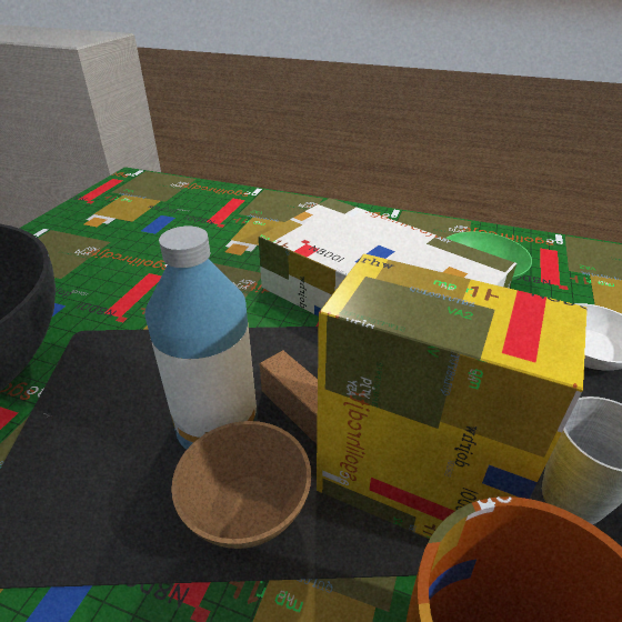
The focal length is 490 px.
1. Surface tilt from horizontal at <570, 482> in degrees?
Roughly 84°
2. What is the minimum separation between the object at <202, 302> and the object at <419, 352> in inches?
Roughly 2.7 inches
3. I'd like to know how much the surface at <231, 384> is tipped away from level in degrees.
Roughly 90°
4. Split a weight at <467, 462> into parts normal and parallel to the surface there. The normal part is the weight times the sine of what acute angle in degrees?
Roughly 0°
